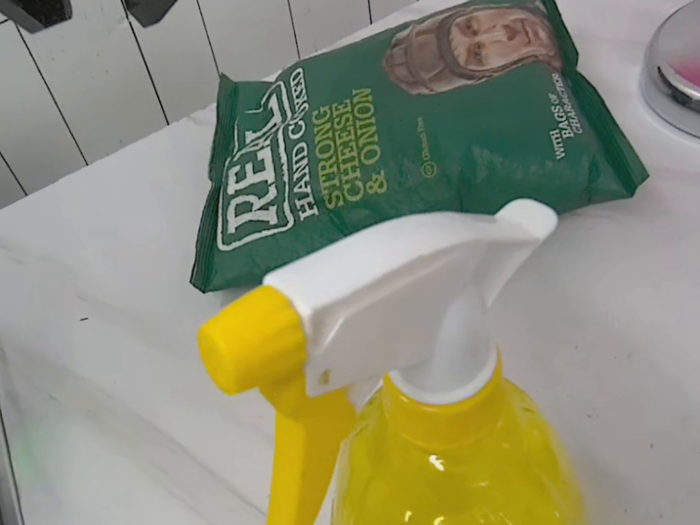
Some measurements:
The estimated depth of point (89, 140) from the camera is 607 millimeters.
Straight-line distance, point (586, 297) to point (89, 140): 457 millimeters.
Seen from the camera, point (289, 200) lies at a depth of 409 millimeters.
